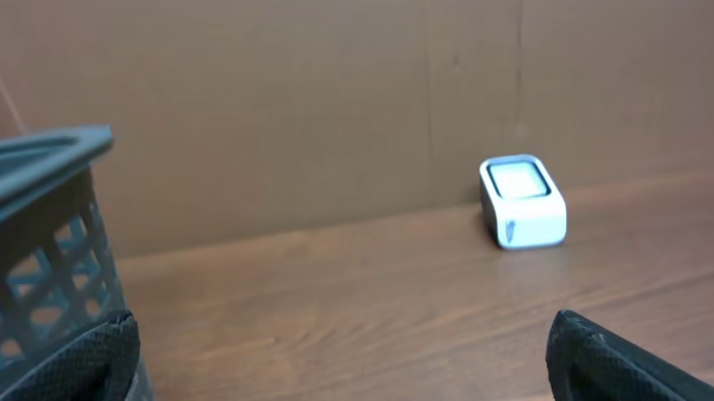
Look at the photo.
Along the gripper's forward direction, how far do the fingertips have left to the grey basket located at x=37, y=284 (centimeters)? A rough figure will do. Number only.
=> 8
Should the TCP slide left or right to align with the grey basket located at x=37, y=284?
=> left
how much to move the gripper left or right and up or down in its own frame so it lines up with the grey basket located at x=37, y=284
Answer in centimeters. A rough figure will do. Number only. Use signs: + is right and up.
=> (-14, -5)
